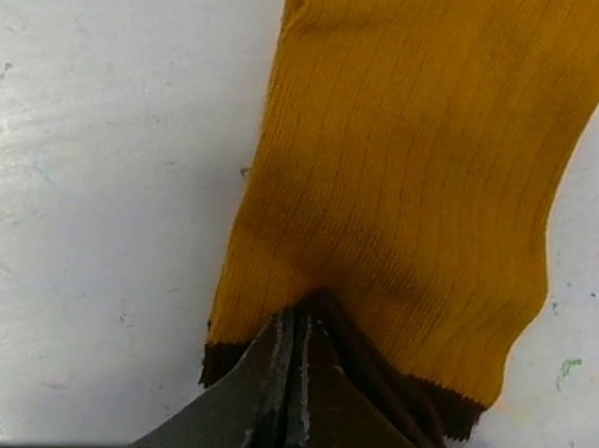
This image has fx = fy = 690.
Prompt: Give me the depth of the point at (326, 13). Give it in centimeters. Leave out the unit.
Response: 15.3

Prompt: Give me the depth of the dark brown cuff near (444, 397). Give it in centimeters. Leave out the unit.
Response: 16.7

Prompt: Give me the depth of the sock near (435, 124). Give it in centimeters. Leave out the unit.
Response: 16.3

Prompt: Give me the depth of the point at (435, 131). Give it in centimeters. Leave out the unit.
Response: 16.3

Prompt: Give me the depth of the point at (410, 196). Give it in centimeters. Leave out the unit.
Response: 16.1

